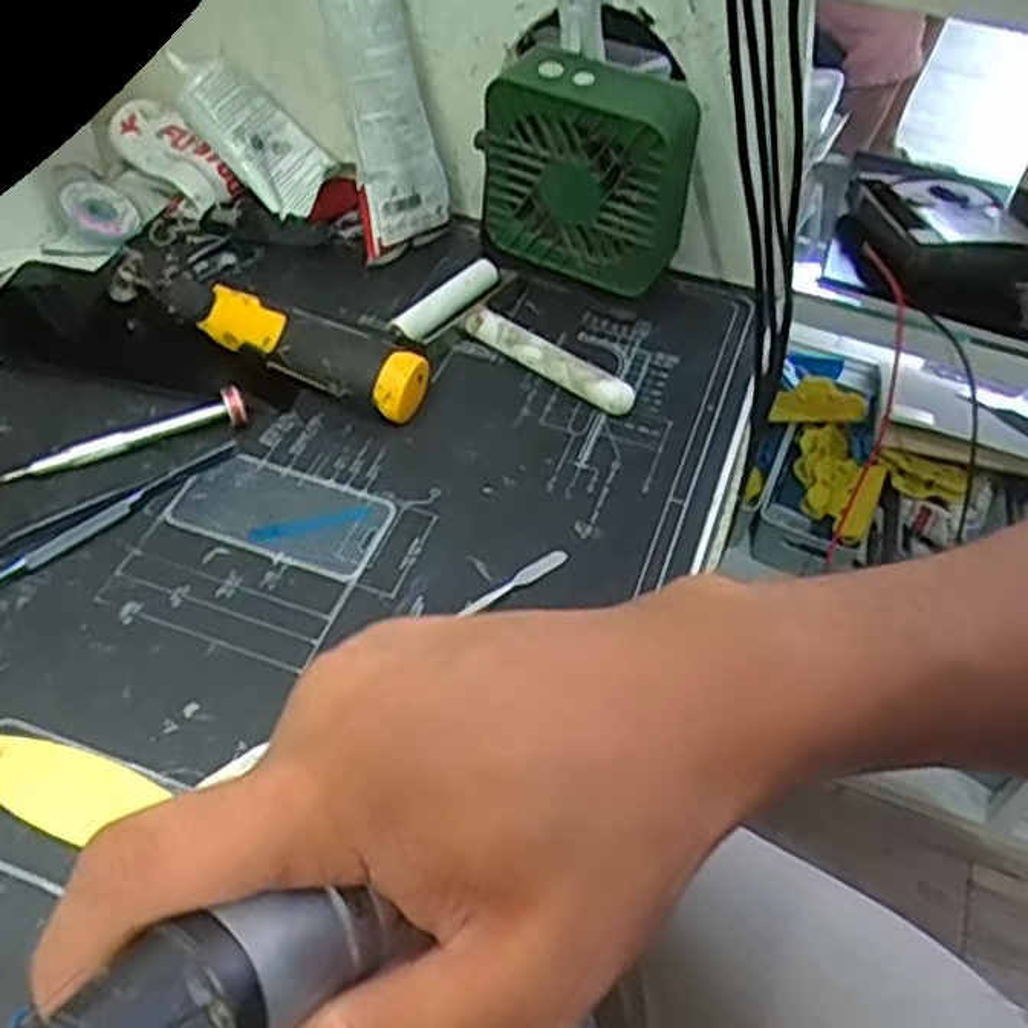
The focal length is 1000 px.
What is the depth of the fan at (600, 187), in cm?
49.5
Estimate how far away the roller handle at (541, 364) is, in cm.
48.5
